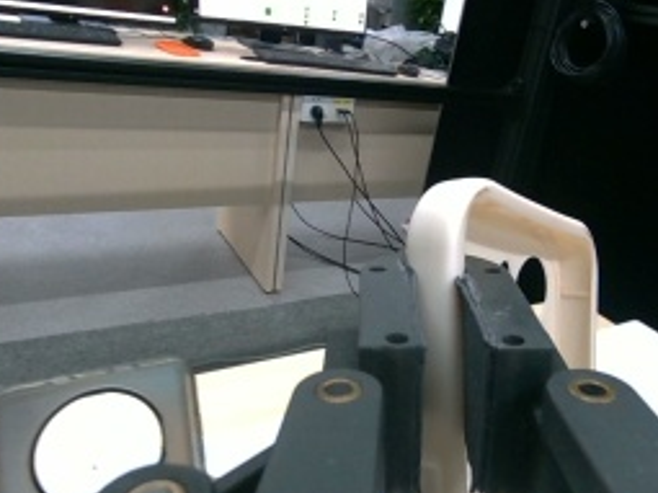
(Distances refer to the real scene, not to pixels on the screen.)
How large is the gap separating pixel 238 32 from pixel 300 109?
0.416 m

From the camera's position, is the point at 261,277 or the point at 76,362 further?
the point at 261,277

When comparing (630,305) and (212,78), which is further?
(630,305)

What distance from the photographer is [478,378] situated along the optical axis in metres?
0.081

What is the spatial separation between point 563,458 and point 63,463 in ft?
0.740

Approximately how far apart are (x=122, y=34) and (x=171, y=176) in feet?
1.385

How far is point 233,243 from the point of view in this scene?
7.190ft

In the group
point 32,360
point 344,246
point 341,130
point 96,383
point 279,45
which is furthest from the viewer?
point 344,246

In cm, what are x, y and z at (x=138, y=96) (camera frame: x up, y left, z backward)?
(38.5, 48.7, -150.8)

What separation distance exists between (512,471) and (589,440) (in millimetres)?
22

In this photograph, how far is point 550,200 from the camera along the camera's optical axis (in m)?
1.419

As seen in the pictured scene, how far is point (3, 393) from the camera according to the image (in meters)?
0.225

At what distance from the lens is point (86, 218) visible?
2382mm

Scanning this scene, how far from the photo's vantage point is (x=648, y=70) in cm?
116.5

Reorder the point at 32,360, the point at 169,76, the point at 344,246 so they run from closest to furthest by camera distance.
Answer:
the point at 169,76
the point at 32,360
the point at 344,246

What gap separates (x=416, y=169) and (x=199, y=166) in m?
0.720

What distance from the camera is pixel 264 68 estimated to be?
1.179 metres

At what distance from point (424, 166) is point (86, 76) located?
1.183 m

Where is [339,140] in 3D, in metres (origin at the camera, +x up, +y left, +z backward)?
(0.326, -0.036, -1.748)

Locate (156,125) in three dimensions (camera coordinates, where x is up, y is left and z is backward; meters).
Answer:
(0.324, 0.457, -1.561)

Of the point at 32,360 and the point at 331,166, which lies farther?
the point at 331,166

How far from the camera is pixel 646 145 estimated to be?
1.179 meters

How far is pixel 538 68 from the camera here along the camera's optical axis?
1.357 metres
